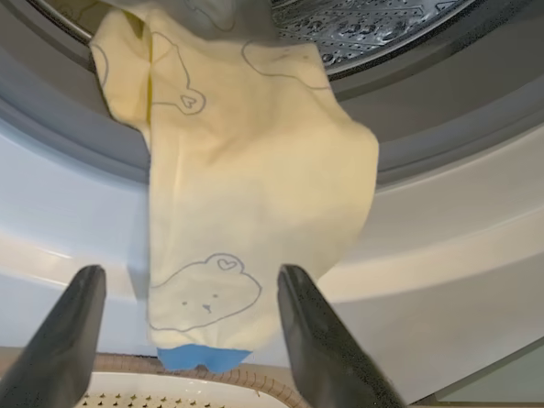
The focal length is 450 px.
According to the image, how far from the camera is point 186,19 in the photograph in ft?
0.881

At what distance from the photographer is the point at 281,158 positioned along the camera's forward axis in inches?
8.36

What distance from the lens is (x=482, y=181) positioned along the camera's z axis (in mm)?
247

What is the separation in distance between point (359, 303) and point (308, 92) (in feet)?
0.448

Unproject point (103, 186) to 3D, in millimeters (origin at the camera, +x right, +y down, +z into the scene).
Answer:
(-82, -9, 209)

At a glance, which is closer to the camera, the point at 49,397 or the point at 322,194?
the point at 49,397

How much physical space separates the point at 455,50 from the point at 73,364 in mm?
250

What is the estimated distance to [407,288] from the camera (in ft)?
0.939

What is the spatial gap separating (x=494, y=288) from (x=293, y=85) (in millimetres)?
179

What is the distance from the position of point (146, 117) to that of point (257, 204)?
2.57 inches

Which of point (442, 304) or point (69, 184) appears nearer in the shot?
point (69, 184)

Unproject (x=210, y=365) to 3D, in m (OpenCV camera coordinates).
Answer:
(-0.042, 0.111, 0.304)

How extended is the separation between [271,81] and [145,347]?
0.208m

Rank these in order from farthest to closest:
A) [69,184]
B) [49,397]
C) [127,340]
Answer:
1. [127,340]
2. [69,184]
3. [49,397]

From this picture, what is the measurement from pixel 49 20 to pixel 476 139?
220 mm

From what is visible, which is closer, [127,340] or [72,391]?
[72,391]

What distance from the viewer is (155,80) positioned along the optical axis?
208 millimetres

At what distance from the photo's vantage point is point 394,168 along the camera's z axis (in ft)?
0.750

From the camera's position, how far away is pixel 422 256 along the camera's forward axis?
0.283 m

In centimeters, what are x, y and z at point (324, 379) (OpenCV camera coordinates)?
(0.9, 3.0, 7.9)

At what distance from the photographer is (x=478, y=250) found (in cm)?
27.8

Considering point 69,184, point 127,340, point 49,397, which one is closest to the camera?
point 49,397

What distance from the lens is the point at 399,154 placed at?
0.226 metres
